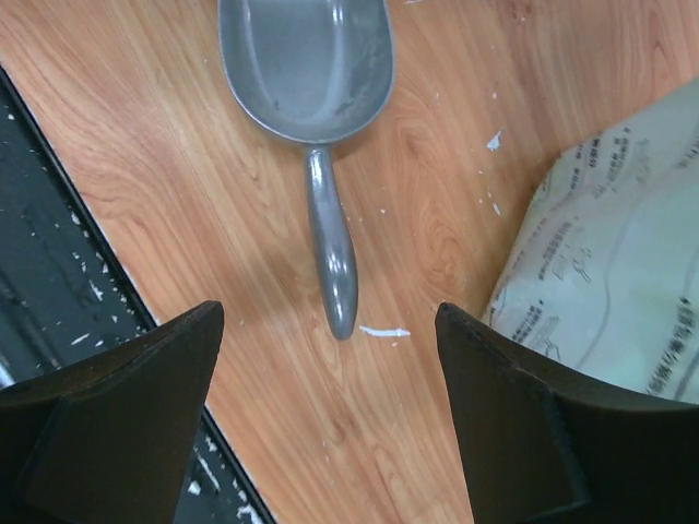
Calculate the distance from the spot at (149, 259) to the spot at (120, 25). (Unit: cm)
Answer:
11.3 centimetres.
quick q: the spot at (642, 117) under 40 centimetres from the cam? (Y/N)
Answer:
Y.
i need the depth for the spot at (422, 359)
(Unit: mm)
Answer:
271 millimetres.
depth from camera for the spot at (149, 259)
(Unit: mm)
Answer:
217 millimetres.
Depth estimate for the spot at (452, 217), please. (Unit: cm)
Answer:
26.5 centimetres.
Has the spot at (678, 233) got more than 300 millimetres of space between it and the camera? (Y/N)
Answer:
N.
